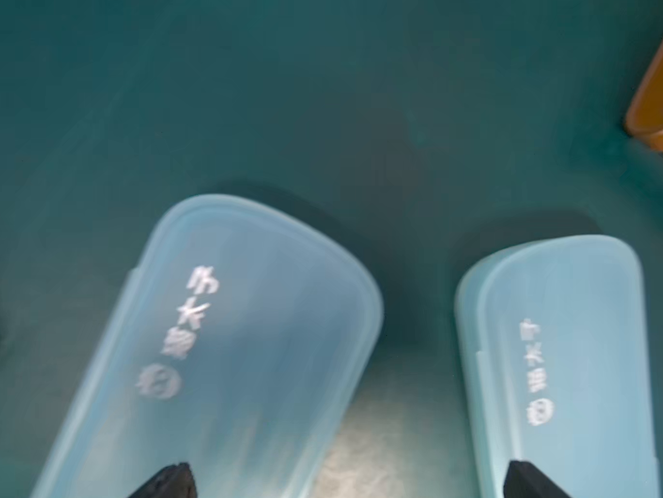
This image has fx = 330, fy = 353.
1. I'd like the distance from the camera to the spot at pixel <438, 298>.
11.9 cm
2. So how far is the spot at pixel <51, 124> from the spot at pixel <438, 298>?
13.2 cm
3. i need the depth for the spot at pixel <507, 63>
12.2 cm
4. How far off is the spot at pixel <51, 124> from whoever took this picture?
10.2 cm
5. For this image, is the spot at pixel <30, 349> less than 5 cm away from the camera? Return a boolean.
False
